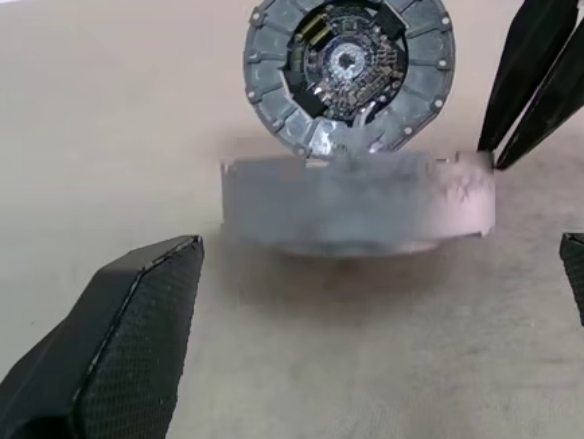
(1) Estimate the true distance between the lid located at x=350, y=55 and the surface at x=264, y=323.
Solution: around 9.4 cm
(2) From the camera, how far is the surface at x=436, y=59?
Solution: around 17.3 cm
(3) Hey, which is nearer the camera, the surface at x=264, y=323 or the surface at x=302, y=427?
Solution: the surface at x=302, y=427
